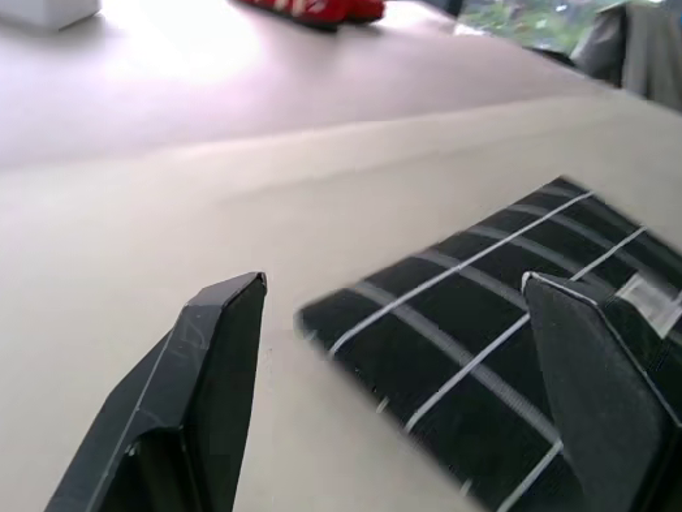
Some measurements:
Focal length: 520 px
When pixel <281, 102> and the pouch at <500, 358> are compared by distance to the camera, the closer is the pouch at <500, 358>.
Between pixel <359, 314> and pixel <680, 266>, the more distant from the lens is pixel <680, 266>.
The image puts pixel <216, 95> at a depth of 13 inches.
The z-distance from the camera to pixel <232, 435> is 3 inches.
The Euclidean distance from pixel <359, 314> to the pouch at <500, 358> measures 2 inches.
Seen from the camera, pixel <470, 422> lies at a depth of 6 inches.
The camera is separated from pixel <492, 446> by 6 inches.
